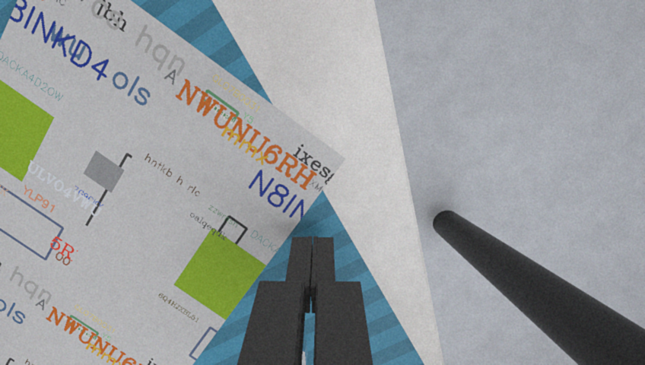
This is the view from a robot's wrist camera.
Query: Please tell me the depth of the spot at pixel column 560, row 151 as seen from the camera. Answer in cm. Roughly is fine. Digits only.
Result: 81
Query: Tell me the distance from the viewpoint to the spot at pixel column 403, row 221. Answer in cm. Roughly is fine. Digits only.
Result: 16
Query: I need to know: is the spot at pixel column 64, row 14 over 30 centimeters from the camera? Yes or no?
Result: No.
Query: Can you measure the spot at pixel column 568, row 128 to the spot at pixel column 560, row 151? Answer in cm. Roughly is fine. Digits only.
Result: 7
Query: depth from camera for the spot at pixel column 491, row 341
Answer in cm. Roughly is fine. Digits only.
Result: 92
Query: How far is the spot at pixel column 42, row 36 from me, looking through this camera? Answer in cm. Roughly is fine. Digits only.
Result: 15
Query: What is the distance between the camera and the spot at pixel column 610, row 1? Answer in cm. Roughly is fine. Digits only.
Result: 73
